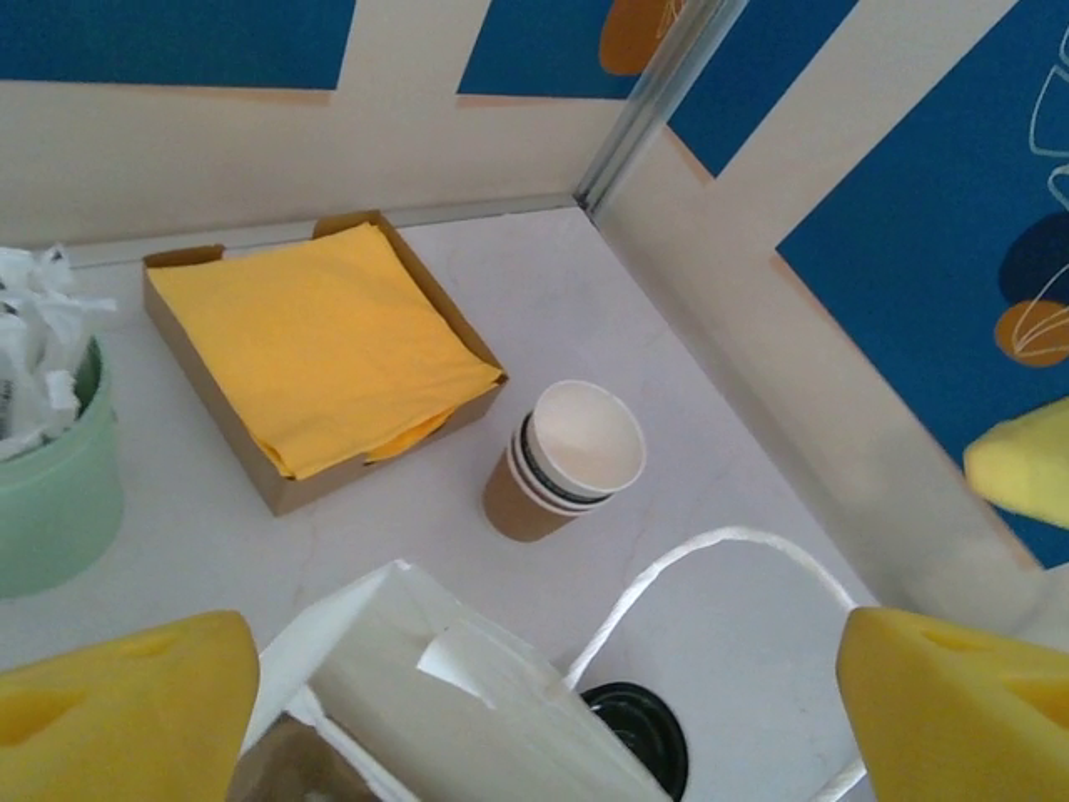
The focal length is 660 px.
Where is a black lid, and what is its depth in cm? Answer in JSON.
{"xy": [643, 736], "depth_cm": 45.5}
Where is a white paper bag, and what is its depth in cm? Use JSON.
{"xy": [438, 702], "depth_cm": 27.2}
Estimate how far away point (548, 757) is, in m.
0.245
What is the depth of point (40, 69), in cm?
42.0
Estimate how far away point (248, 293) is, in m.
0.499
